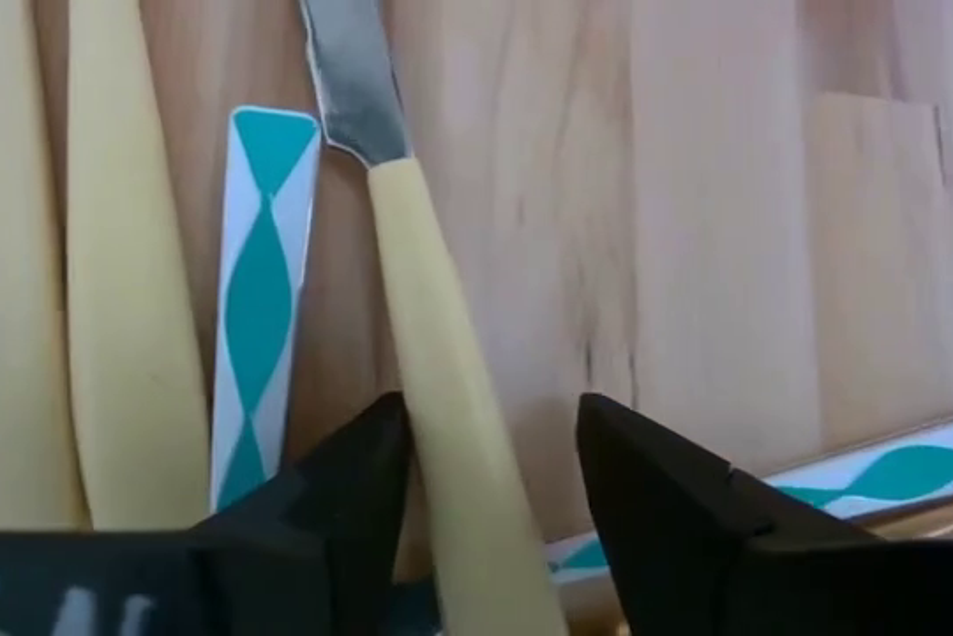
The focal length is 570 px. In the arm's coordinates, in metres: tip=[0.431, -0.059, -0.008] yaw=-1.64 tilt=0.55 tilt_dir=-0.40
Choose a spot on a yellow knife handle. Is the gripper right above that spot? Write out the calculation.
Yellow knife handle: pixel (442, 389)
Spot straight below the gripper: (494, 418)
Gap right in the picture ≈ -0.013 m
Gap up in the picture ≈ 0.005 m
Picture right, in the arm's axes = (cos(yaw), sin(yaw)) = (cos(-1.64), sin(-1.64)) = (-0.069, -0.998)
Picture up, in the arm's axes = (-sin(yaw), cos(yaw)) = (0.998, -0.069)
Move = gap right × picture right + gap up × picture up = -0.013 × (-0.069, -0.998) + 0.005 × (0.998, -0.069) = (0.006, 0.013) m
New position = tip + move = (0.431, -0.059) + (0.006, 0.013) = (0.437, -0.046) m
Distance to move = √(0.006² + 0.013²) = 0.014 m
Lined up (within 0.02 m)? 0.014 < 0.02, so yes
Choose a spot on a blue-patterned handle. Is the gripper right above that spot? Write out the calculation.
Blue-patterned handle: pixel (258, 302)
Spot straight below the gripper: (494, 418)
Gap right in the picture ≈ -0.043 m
Gap up in the picture ≈ 0.019 m
Picture right, in the arm's axes = (cos(yaw), sin(yaw)) = (cos(-1.64), sin(-1.64)) = (-0.069, -0.998)
Picture up, in the arm's axes = (-sin(yaw), cos(yaw)) = (0.998, -0.069)
Move = gap right × picture right + gap up × picture up = -0.043 × (-0.069, -0.998) + 0.019 × (0.998, -0.069) = (0.022, 0.042) m
New position = tip + move = (0.431, -0.059) + (0.022, 0.042) = (0.453, -0.017) m
Distance to move = √(0.022² + 0.042²) = 0.047 m
Lined up (within 0.02 m)? 0.047 ≥ 0.02, so no
